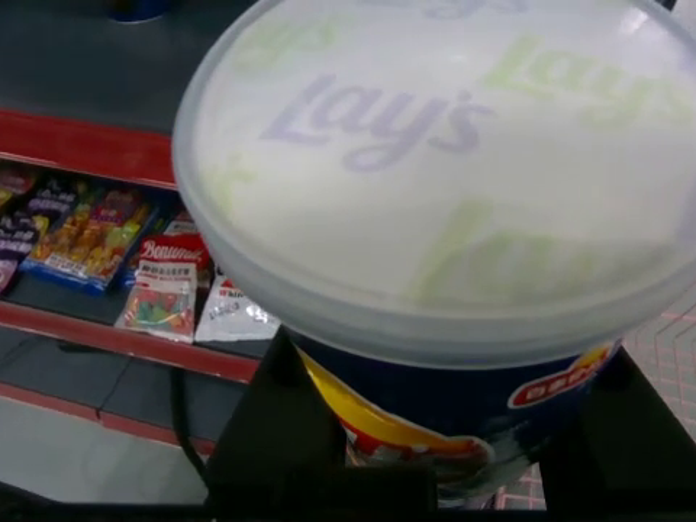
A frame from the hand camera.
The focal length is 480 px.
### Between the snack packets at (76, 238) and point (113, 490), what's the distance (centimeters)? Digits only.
61.2

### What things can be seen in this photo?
A tub, snack packets, shelves, gripper fingers

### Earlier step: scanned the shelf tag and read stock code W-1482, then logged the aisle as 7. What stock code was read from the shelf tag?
The stock code read from the tag was W-1482.

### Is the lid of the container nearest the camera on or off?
On, closed

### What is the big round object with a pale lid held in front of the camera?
It is a Lay's tub with a plastic lid.

